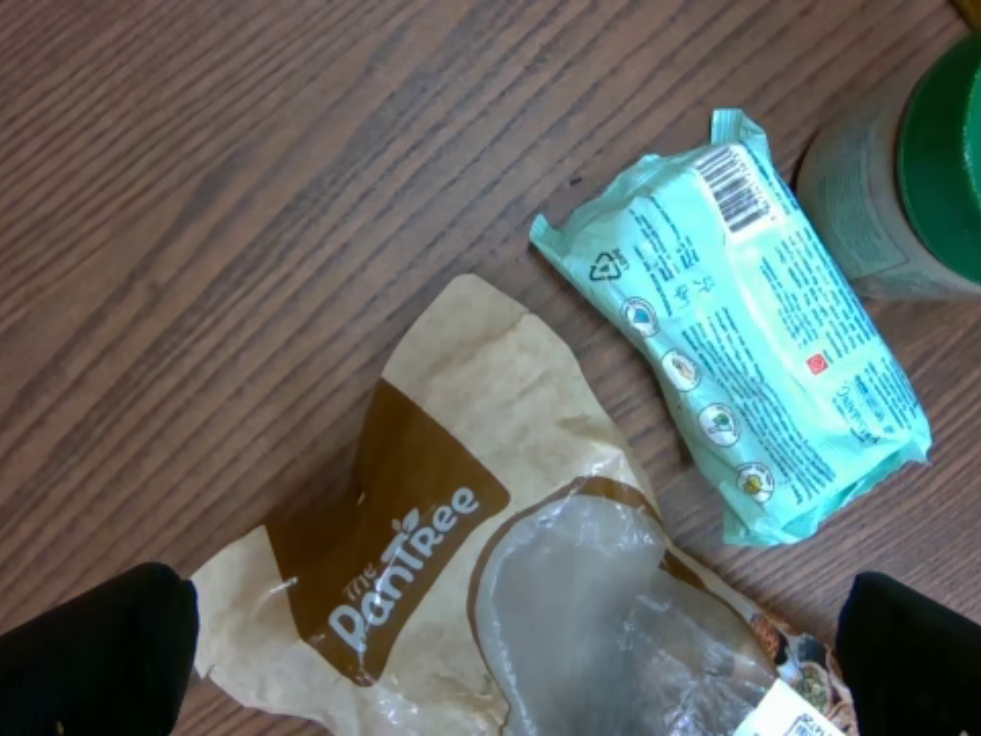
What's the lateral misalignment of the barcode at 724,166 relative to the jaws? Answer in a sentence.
The horizontal offset in the image from the tool tip to the barcode at 724,166 is 6.6 cm to the right.
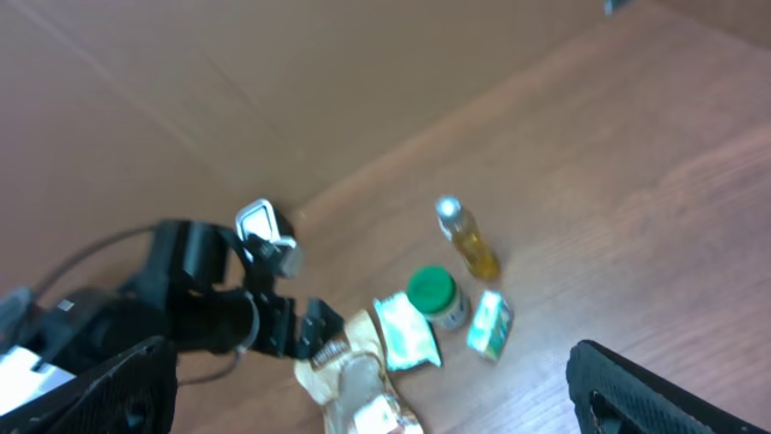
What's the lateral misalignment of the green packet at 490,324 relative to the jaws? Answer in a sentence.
The horizontal offset in the image from the tool tip to the green packet at 490,324 is 13.6 cm to the right.
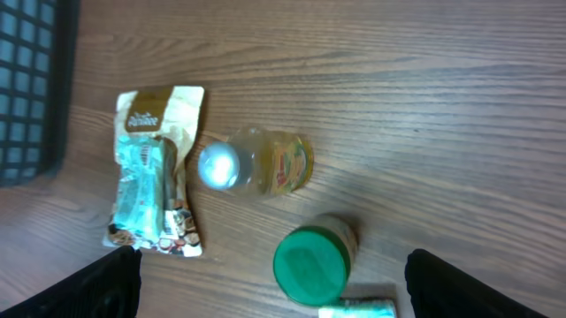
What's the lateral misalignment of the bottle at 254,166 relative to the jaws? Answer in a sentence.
The horizontal offset in the image from the tool tip to the bottle at 254,166 is 2.0 cm to the left.
